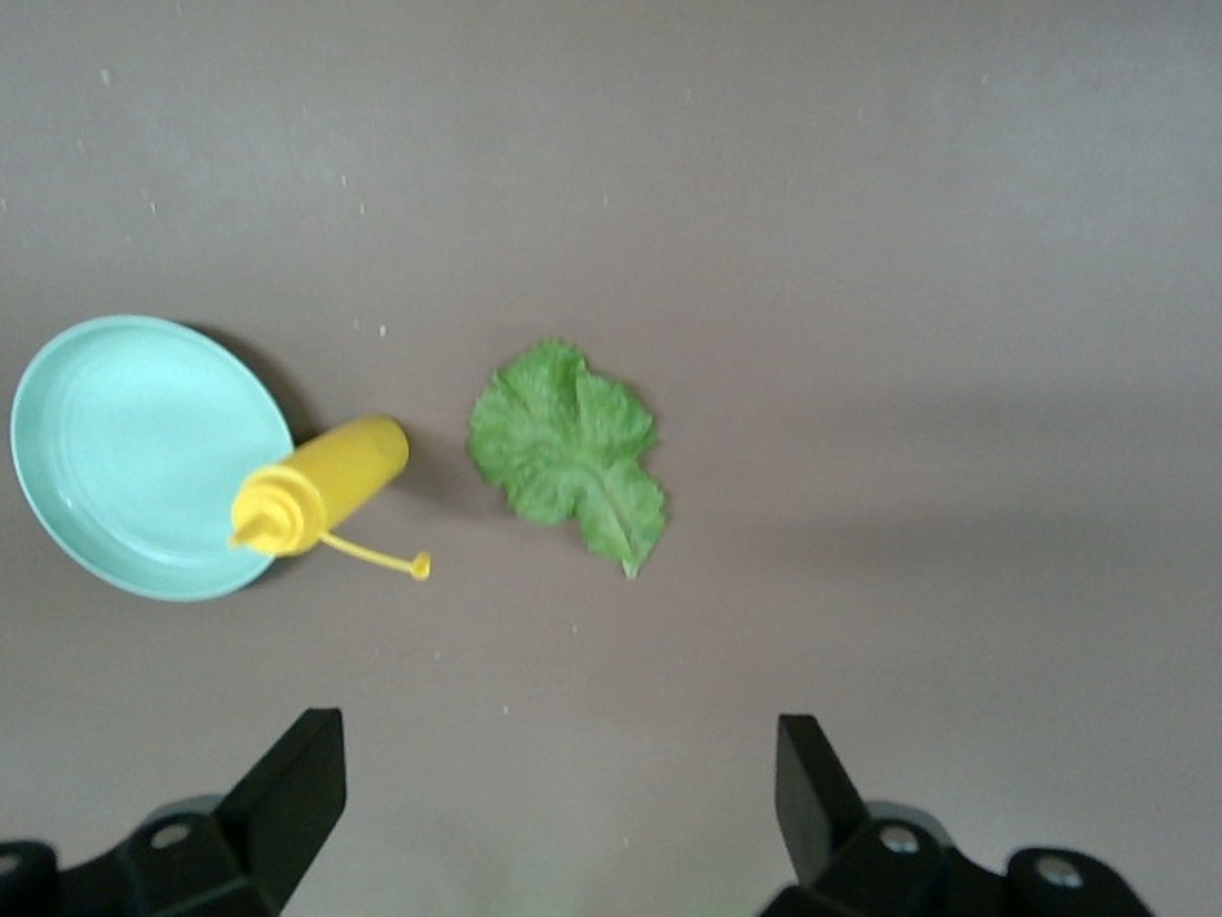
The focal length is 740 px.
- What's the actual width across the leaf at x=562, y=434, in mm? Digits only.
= 140
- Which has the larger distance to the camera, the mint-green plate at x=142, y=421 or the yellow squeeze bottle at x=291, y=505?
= mint-green plate
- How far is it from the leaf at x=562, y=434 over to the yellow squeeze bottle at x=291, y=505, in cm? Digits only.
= 18.0
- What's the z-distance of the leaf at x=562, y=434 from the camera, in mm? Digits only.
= 488
